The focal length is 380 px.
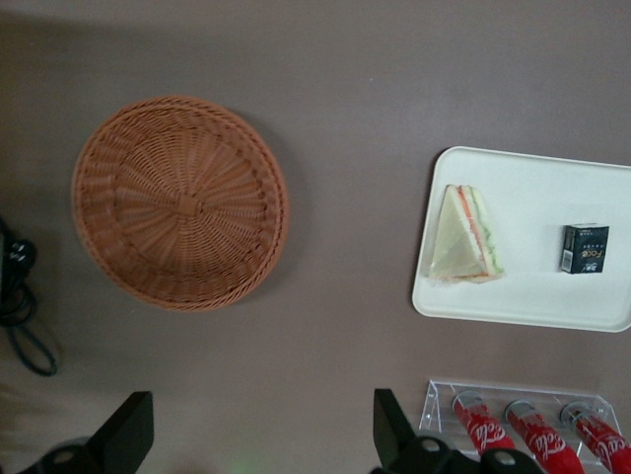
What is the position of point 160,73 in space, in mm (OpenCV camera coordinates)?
(-219, -233, 526)

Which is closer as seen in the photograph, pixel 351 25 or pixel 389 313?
pixel 351 25

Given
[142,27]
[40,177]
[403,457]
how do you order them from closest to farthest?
1. [403,457]
2. [142,27]
3. [40,177]

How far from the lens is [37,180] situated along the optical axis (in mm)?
557

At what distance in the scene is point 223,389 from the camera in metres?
0.649

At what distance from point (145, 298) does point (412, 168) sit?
432 millimetres

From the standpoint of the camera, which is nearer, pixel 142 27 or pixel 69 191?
pixel 142 27

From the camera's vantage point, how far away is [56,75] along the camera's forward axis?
1.721 ft

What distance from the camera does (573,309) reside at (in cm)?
62.7

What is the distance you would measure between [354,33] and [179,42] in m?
0.239

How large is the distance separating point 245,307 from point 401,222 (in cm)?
28.1

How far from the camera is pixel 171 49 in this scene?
0.520m

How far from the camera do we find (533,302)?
0.622 meters

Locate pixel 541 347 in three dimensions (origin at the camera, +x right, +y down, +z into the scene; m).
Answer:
(0.379, 0.178, 0.643)

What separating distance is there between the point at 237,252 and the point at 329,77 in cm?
28.4

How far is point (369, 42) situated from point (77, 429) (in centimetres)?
78.5

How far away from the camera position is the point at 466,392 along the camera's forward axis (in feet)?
2.157

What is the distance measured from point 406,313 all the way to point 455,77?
0.362m

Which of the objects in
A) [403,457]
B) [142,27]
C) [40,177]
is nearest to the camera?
[403,457]

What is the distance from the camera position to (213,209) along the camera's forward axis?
556mm

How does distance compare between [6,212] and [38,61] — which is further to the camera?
[6,212]

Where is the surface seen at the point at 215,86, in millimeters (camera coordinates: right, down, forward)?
(-143, -217, 532)

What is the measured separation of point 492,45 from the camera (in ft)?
1.733
